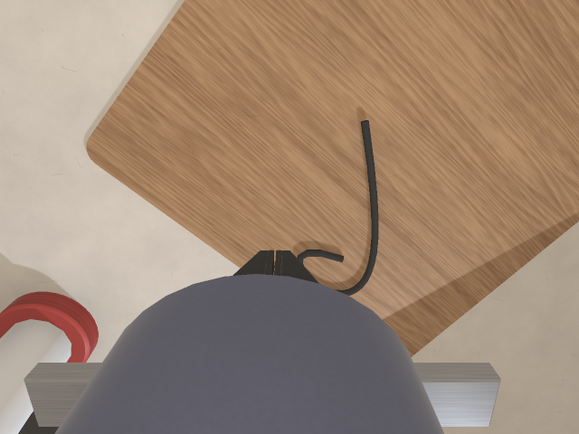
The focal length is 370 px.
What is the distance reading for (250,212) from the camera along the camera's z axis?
0.332 metres

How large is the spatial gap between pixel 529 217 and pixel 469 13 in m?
0.191

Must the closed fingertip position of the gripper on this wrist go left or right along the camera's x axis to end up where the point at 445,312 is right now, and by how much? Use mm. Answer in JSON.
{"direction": "right", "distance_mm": 167}

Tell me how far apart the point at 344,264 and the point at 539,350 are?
254 mm

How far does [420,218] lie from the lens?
0.342m

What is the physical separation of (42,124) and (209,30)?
0.509ft

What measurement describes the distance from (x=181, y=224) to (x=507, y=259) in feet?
1.029

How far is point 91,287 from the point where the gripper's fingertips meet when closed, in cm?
28.2

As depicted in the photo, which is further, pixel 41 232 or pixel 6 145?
pixel 41 232

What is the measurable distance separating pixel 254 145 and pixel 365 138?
9.2cm

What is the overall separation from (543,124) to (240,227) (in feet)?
0.904

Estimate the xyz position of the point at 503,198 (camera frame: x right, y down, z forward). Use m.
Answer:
(0.195, -0.017, 0.338)

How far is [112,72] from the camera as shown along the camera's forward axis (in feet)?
0.939

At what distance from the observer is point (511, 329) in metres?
0.399

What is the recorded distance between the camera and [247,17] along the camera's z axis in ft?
0.899

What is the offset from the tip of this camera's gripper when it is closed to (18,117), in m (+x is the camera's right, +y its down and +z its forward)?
(-0.210, -0.096, 0.146)

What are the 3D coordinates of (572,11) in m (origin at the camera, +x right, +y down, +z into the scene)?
(0.216, -0.157, 0.282)

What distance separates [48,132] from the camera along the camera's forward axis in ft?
0.986

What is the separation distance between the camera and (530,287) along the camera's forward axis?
14.95 inches

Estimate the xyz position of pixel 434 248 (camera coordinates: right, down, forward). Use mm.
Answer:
(139, 30, 354)

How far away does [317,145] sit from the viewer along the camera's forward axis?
312 mm

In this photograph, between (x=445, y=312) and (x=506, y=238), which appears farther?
(x=445, y=312)

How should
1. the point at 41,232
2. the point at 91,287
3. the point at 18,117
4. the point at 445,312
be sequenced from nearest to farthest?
the point at 18,117
the point at 41,232
the point at 91,287
the point at 445,312

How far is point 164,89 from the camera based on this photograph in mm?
290

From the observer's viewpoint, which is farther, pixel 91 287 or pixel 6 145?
pixel 91 287

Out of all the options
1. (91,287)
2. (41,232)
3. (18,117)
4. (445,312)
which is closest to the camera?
(18,117)

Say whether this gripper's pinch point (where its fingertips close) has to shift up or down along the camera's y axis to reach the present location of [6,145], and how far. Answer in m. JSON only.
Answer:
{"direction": "up", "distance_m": 0.075}
